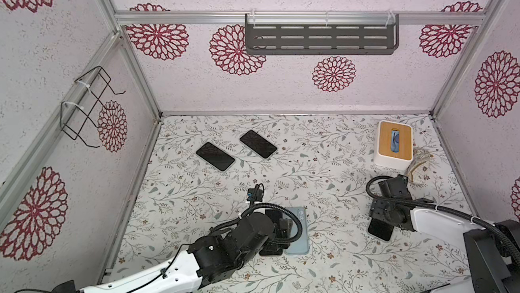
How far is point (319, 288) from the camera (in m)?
0.81
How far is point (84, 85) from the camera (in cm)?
78.3
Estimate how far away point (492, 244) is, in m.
0.47
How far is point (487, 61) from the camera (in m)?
0.98
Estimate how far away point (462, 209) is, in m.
0.97
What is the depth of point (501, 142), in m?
0.93
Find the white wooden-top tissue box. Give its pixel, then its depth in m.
(395, 140), 1.109 m
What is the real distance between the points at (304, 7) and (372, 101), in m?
0.52
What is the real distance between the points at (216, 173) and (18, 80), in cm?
58.6
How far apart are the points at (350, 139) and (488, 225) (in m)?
0.69
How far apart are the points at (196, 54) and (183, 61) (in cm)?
6.1
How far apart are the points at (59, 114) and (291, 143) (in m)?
0.72
